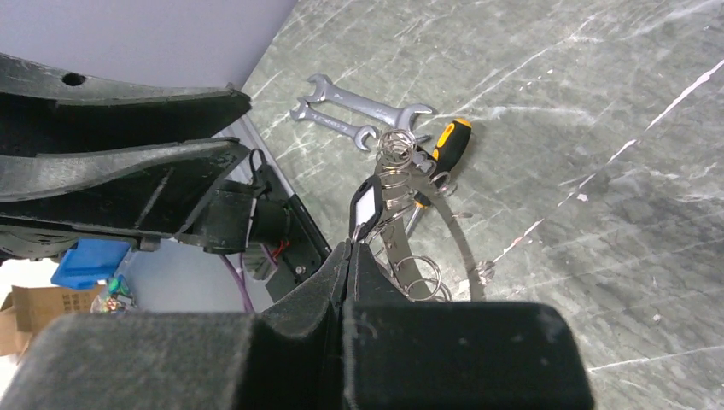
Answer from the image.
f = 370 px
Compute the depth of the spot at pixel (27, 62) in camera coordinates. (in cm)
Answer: About 17.0cm
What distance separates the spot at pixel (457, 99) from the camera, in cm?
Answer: About 41.5cm
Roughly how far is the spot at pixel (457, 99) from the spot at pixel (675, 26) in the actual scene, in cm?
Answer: About 19.4cm
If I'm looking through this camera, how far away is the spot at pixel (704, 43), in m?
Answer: About 0.296m
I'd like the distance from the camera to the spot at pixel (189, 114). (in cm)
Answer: About 18.2cm
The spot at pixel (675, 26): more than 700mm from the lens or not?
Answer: No
